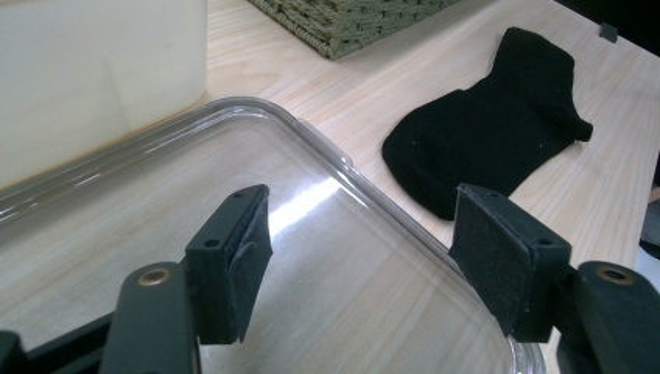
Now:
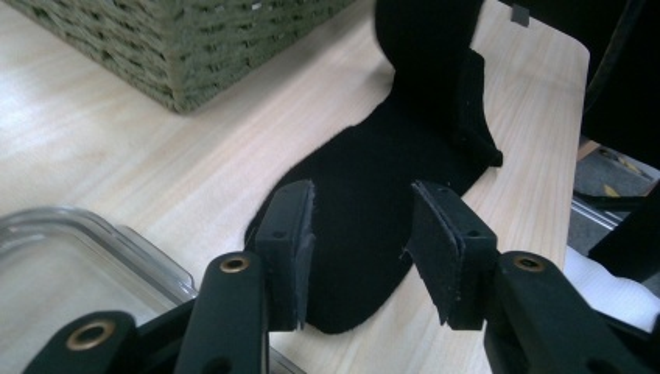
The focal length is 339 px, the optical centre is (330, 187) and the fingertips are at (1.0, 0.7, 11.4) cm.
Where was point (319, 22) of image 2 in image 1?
[432, 12]
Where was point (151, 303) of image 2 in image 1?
[318, 171]
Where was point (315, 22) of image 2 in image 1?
[430, 10]
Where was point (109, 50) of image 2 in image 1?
[285, 5]
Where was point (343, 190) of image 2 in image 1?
[455, 132]
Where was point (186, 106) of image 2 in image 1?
[336, 52]
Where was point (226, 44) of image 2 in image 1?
[373, 10]
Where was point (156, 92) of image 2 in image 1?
[315, 40]
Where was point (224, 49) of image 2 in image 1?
[371, 13]
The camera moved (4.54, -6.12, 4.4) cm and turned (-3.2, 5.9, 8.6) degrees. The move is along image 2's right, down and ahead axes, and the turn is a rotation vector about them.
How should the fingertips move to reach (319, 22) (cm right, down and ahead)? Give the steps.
Match in image 1: (432, 12)
Lens distortion: small
Corrected for the turn = (432, 12) rotated by (3.2, -5.9, -8.6) degrees = (369, -20)
Parallax in x = 369 - 319 = 50 px
Pixels from centre = 369 - 330 = 39 px
Depth = (focal length * move right - pixels from centre * move ahead) / parallax = (339 * 4.54 - 39 * 4.4) / 50 = (1539.06 - 171.6) / 50 = 1367.46 / 50 = 27.3 cm
Right of the camera = (x - centre x) * depth / focal length = (319 - 330) * 27.3 / 339 = -0.9 cm
Down from the camera = (y - centre y) * depth / focal length = (22 - 187) * 27.3 / 339 = -13.3 cm
Offset = (right, down, depth) - fingertips = (-0.9, -13.3, 27.3) - (1.0, 0.7, 11.4) = (-1.9, -14.0, 15.9) cm
Between the fingers? no
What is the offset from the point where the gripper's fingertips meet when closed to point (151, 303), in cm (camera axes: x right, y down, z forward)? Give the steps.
Match in image 1: (318, 171)
Lens distortion: small
Corrected for the turn = (318, 171) rotated by (3.2, -5.9, -8.6) degrees = (279, 156)
Parallax in y = 156 - 303 = -147 px
Pixels from centre = 156 - 187 = -31 px
Depth = (focal length * move down - pixels from centre * move ahead) / parallax = (339 * (-6.12) - (-31) * 4.4) / (-147) = (-2074.68 - (-136.4)) / (-147) = -1938.28 / (-147) = 13.2 cm
Right of the camera = (x - centre x) * depth / focal length = (151 - 330) * 13.2 / 339 = -7.0 cm
Down from the camera = (y - centre y) * depth / focal length = (303 - 187) * 13.2 / 339 = 4.5 cm
Offset = (right, down, depth) - fingertips = (-7.0, 4.5, 13.2) - (1.0, 0.7, 11.4) = (-8.0, 3.8, 1.8) cm
Between the fingers? no
